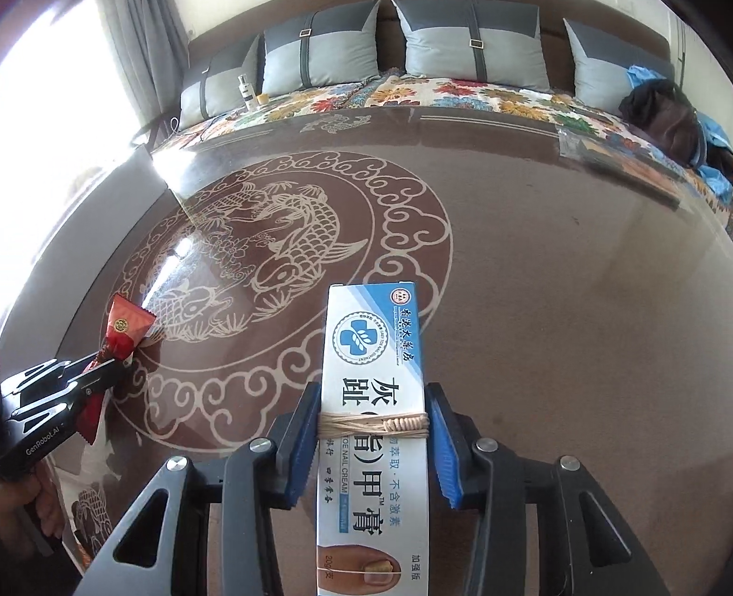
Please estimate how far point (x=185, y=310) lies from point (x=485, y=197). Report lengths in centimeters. about 25.4 centimetres
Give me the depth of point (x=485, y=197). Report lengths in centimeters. about 21.3 centimetres
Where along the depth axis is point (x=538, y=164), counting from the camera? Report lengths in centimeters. about 24.2 centimetres
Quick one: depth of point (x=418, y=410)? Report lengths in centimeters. about 9.9 centimetres
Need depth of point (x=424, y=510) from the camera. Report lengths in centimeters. about 7.6 centimetres
